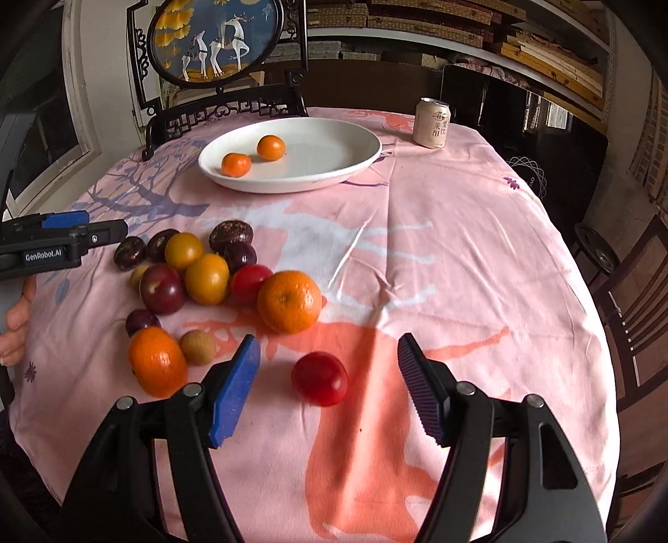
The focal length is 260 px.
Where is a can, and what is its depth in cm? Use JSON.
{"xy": [432, 114], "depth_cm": 36.1}
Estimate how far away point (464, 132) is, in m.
0.503
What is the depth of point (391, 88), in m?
0.913
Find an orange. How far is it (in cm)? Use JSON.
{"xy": [288, 298], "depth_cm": 14.8}
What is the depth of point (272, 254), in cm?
22.0
